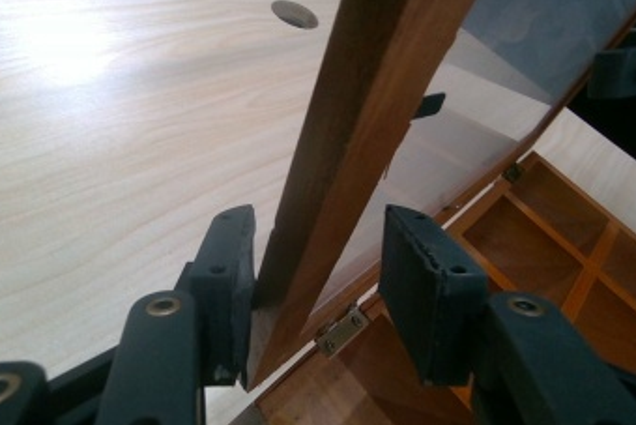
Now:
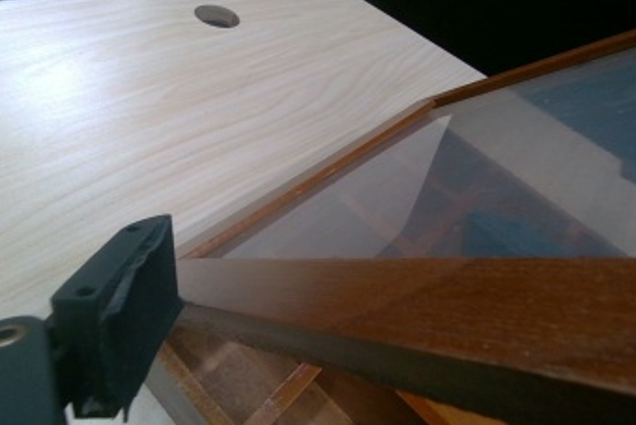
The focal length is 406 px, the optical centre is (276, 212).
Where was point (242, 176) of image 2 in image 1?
hidden
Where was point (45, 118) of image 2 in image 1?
[123, 121]
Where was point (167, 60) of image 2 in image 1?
[248, 62]
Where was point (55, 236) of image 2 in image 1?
[142, 272]
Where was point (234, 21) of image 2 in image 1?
[312, 22]
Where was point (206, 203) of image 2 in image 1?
hidden
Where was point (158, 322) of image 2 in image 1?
on the gripper
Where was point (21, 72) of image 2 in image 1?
[94, 62]
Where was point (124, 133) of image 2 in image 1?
[209, 146]
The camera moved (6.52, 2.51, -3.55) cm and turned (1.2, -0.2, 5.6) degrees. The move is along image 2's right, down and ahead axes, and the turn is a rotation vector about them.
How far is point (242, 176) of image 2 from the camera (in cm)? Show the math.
Match in image 1: hidden, so can't triangulate
Estimated depth ≈ 29.3 cm
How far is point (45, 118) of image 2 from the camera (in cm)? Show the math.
Match in image 1: (123, 121)
Lens distortion: small
Without the rotation = (123, 121) rotated by (-1.2, 0.2, -5.6) degrees = (118, 145)
Parallax in x = 118 − 45 = 73 px
Pixels from centre = 118 − 276 = -158 px
Depth = (focal length × move right − pixels from centre × move ahead) / parallax = (406 × 6.52 − (-158) × (-3.55)) / 73 = (2647.12 − 560.9) / 73 = 2086.22 / 73 = 28.6 cm
